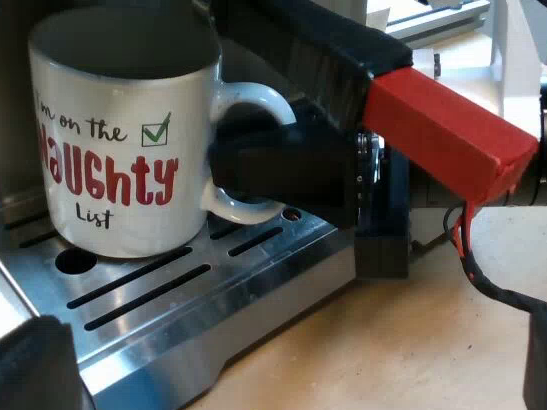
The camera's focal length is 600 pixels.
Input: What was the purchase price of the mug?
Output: The photo cannot show its price.
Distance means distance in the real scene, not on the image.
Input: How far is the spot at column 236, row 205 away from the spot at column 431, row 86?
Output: Roughly 14.8 cm
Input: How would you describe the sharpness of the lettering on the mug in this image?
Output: The lettering is sufficiently in focus to be read clearly.
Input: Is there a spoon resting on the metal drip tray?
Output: No, there is no spoon on the drip tray.
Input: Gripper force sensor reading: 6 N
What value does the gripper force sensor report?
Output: It reports 6 N.
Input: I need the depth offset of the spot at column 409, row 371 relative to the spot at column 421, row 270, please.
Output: Roughly -6.3 cm
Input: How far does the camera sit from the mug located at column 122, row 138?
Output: Roughly 25.0 cm
